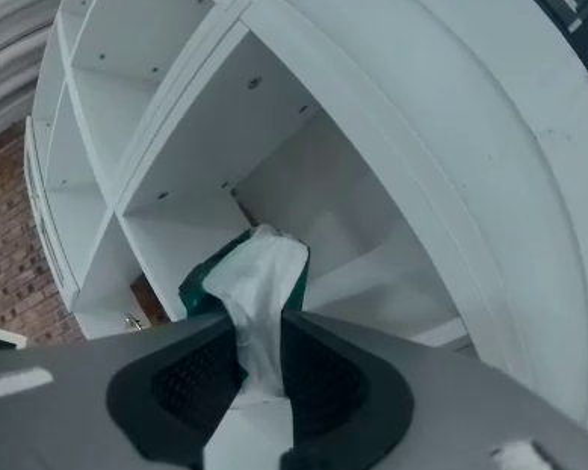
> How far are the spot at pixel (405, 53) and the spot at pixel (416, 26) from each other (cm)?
3.8 cm
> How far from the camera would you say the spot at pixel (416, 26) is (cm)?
19.4 cm
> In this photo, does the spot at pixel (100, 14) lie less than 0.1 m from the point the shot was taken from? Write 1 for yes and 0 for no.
0
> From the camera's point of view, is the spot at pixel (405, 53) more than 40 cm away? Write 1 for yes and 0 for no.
0
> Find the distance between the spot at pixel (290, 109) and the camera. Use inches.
10.4 in
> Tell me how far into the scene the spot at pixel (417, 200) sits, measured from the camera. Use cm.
11.3 cm
